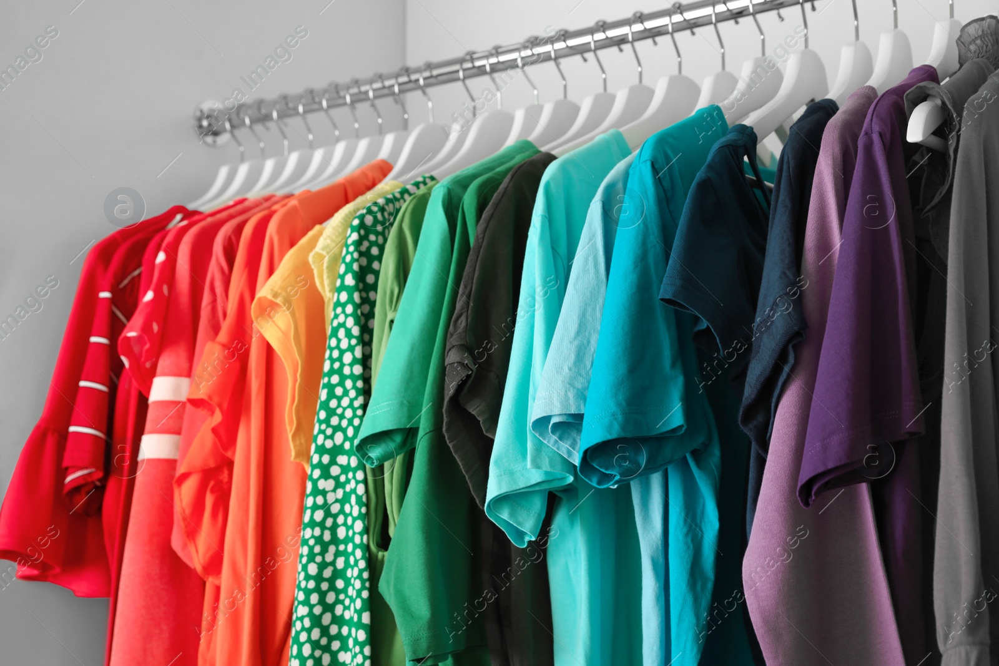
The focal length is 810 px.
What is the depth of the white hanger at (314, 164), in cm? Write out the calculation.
Edges: (314, 92), (313, 181)
True size ≈ 16.8 cm
Apparent size = √((314 − 313)² + (181 − 92)²) = 89 px
Distance from the camera = focal length × true size ÷ apparent size = 810 × 16.8 ÷ 89 = 152.9 cm
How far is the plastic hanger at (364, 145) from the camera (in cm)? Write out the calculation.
Edges: (368, 85), (337, 177)
True size ≈ 17.8 cm
Apparent size = √((368 − 337)² + (177 − 85)²) = 97 px
Distance from the camera = focal length × true size ÷ apparent size = 810 × 17.8 ÷ 97 = 148.6 cm
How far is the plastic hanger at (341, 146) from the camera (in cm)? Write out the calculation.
Edges: (325, 94), (314, 187)
True size ≈ 17.3 cm
Apparent size = √((325 − 314)² + (187 − 94)²) = 94 px
Distance from the camera = focal length × true size ÷ apparent size = 810 × 17.3 ÷ 94 = 149.1 cm
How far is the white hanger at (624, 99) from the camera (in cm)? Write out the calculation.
Edges: (630, 20), (553, 153)
True size ≈ 23.7 cm
Apparent size = √((630 − 553)² + (153 − 20)²) = 154 px
Distance from the camera = focal length × true size ÷ apparent size = 810 × 23.7 ÷ 154 = 124.7 cm
